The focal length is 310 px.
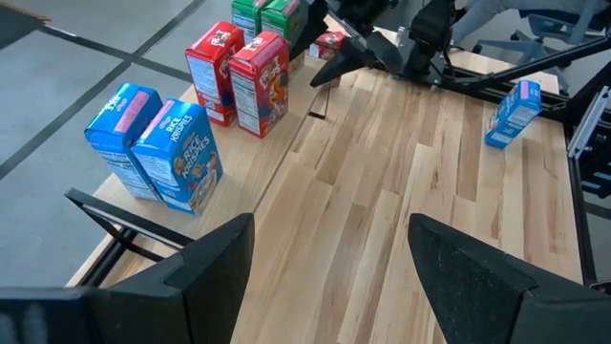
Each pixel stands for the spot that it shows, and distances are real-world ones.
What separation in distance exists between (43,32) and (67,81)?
23.31 inches

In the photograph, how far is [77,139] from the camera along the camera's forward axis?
5.282ft

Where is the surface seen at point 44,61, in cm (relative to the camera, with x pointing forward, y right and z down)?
(191.9, -165.0, -70.8)

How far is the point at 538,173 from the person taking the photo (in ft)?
2.11

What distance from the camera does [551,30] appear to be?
188.9 centimetres

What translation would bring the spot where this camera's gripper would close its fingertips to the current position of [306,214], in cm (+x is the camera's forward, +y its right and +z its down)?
(44.6, -1.1, 5.2)

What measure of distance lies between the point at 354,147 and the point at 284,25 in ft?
0.97

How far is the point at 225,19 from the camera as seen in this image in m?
2.31

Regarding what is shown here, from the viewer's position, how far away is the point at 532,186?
0.62 meters

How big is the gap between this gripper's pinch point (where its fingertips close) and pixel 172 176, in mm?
243

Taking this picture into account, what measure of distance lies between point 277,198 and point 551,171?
22.75 inches

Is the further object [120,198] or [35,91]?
[35,91]

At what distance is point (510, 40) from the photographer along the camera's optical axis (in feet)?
7.67

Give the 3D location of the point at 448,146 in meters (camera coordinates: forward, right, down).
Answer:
(0.666, 0.304, -0.060)

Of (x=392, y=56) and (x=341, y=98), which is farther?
(x=341, y=98)

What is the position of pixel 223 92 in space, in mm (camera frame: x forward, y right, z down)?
(410, -111, -109)

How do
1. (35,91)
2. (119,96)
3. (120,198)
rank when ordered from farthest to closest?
1. (35,91)
2. (120,198)
3. (119,96)

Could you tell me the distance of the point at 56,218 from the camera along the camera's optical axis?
136.7 cm

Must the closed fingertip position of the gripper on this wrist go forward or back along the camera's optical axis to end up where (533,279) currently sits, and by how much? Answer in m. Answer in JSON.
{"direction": "back", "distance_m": 0.048}

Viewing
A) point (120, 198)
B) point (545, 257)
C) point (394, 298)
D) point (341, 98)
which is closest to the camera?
point (120, 198)

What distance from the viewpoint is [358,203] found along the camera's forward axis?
57.5 cm

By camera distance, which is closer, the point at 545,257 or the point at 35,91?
the point at 545,257

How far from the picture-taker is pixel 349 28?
1.208ft

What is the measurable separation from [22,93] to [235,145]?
6.791ft

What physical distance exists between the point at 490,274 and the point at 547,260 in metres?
0.62

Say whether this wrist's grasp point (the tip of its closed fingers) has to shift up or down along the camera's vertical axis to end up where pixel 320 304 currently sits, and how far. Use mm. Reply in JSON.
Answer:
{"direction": "down", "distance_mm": 180}

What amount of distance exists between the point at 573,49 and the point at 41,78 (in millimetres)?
2477
